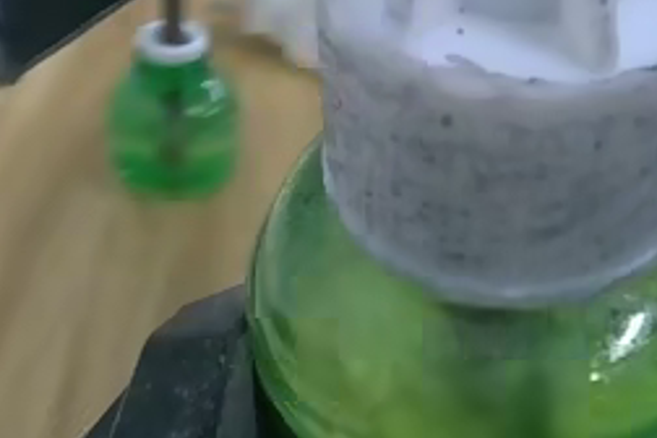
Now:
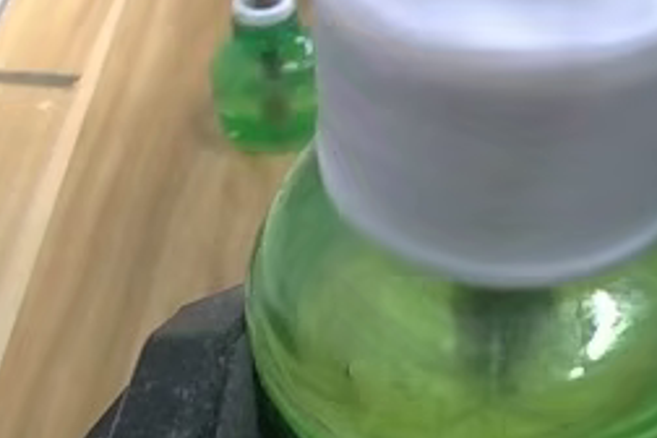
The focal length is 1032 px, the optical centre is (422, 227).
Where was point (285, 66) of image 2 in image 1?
[188, 110]
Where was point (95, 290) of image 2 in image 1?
out of view
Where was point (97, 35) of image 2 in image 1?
out of view
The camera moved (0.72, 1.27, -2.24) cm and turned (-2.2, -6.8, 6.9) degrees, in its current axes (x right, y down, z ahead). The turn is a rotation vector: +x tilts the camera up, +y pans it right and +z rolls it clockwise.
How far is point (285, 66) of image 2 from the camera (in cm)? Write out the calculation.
Same point in image 1: (188, 110)
Lens distortion: small
With the camera's turn undone = (188, 110) rotated by (2.2, 6.8, -6.9) degrees = (299, 94)
Shift in y = 94 − 66 = 28 px
Pixels from centre = 94 − 227 = -133 px
Depth = (focal length × move down − pixels from centre × move ahead) / shift = (1032 × 1.27 − (-133) × (-2.24)) / 28 = (1310.64 − 297.92) / 28 = 1012.72 / 28 = 36.2 cm
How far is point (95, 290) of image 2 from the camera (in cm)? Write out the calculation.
Same point in image 1: out of view, so can't triangulate
Depth ≈ 33.2 cm
